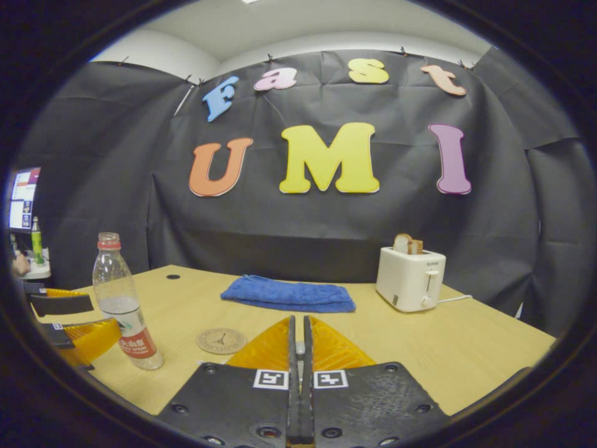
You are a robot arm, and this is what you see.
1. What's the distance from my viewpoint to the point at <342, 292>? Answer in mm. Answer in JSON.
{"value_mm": 525}
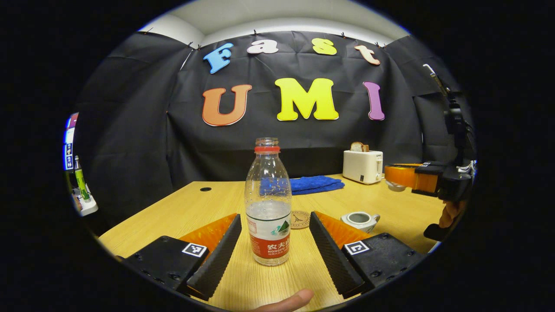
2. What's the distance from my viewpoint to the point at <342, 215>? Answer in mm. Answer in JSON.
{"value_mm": 284}
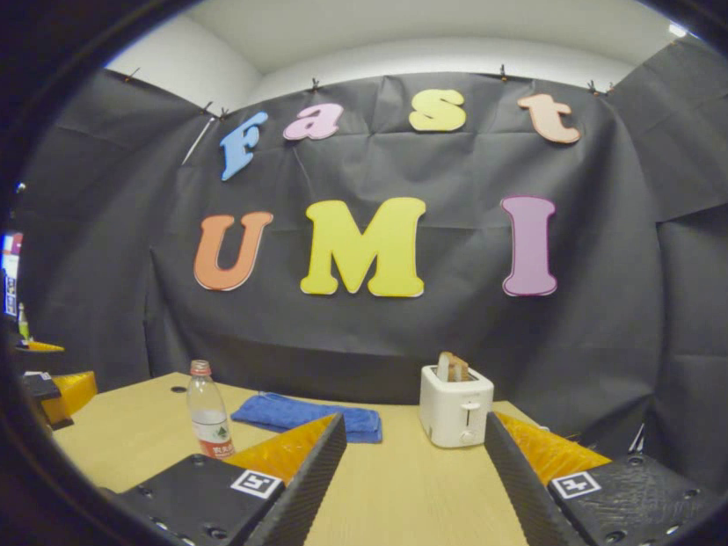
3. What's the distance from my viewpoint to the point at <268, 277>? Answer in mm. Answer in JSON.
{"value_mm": 812}
